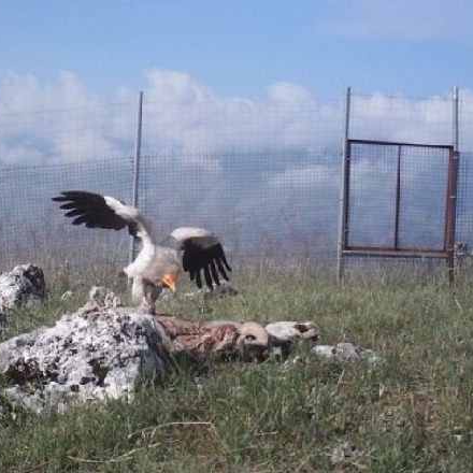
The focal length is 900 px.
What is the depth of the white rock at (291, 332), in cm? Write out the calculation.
Edges: (266, 331), (318, 331)
Actual span ≈ 34.1 cm
Span in pixels = 318 - 266 = 52 px
Distance = focal length × actual span / span in pixels = 900 × 34.1 / 52 = 590.2 cm
